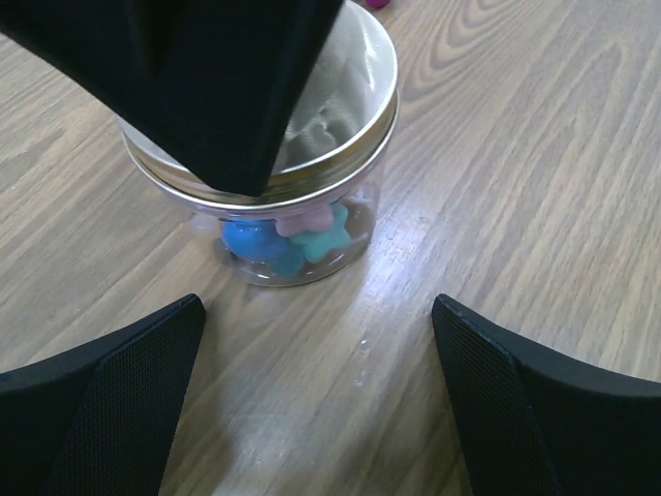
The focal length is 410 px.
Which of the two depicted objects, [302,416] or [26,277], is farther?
[26,277]

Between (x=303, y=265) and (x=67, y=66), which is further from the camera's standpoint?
(x=303, y=265)

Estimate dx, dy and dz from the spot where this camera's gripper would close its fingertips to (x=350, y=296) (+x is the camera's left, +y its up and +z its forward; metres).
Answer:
(-0.013, 0.002, 0.008)

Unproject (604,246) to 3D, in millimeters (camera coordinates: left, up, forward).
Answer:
(-113, 3, 166)

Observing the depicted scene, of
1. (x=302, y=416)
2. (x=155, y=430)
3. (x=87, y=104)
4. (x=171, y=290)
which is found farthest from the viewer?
(x=87, y=104)

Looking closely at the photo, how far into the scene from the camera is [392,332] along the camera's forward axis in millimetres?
151

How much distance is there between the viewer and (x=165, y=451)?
117 millimetres

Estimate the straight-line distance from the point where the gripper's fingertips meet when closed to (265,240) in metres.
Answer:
0.033

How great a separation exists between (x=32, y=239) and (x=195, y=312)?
86 mm

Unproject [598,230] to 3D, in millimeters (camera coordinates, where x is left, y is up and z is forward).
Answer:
(-112, 9, 169)

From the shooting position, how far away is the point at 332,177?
10.3 centimetres

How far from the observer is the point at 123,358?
0.094 meters

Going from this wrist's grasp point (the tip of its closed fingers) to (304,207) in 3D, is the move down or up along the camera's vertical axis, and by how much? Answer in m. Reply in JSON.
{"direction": "up", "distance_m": 0.031}

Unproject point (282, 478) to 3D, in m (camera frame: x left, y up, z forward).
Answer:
(0.016, -0.073, 0.129)

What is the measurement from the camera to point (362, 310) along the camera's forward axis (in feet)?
0.506

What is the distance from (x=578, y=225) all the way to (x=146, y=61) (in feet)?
0.567

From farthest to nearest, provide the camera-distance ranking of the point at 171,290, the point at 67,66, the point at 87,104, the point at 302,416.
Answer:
the point at 87,104
the point at 171,290
the point at 302,416
the point at 67,66

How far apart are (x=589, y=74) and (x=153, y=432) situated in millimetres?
254

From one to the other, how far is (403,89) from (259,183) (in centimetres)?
14.5

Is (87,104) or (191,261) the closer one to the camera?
(191,261)

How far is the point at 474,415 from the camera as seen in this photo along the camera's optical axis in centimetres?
10.8

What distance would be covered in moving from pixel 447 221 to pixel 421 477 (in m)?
0.097

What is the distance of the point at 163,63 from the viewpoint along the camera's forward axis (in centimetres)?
6.2

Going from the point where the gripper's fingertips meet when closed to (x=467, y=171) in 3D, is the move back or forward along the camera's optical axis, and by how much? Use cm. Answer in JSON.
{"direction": "forward", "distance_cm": 3.4}

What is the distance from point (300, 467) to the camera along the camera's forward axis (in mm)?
131

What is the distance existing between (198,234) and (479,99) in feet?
0.497

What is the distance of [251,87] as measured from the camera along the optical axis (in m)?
0.066
